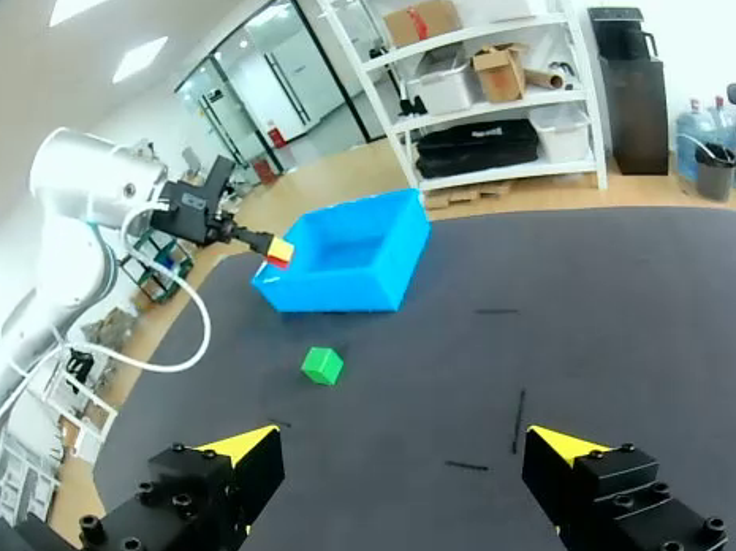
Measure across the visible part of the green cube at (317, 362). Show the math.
True size ≈ 4.7 cm
Edges: (304, 356), (341, 375)
Size in the image = sqrt((341 - 304)^2 + (375 - 356)^2) = 42 px
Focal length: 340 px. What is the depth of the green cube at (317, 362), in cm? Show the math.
Distance from the camera = focal length * true size / size in the image = 340 * 4.7 / 42 = 38.0 cm
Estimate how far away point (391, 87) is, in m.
2.89
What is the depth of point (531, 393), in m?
0.27
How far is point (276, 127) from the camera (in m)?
3.64
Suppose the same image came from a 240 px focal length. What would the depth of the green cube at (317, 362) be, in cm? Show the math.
Distance from the camera = focal length * true size / size in the image = 240 * 4.7 / 42 = 26.9 cm
